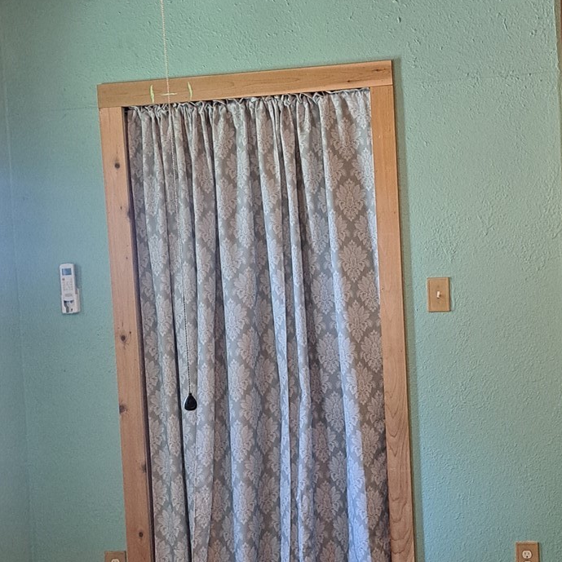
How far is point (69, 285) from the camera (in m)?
4.29
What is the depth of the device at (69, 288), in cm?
430.1
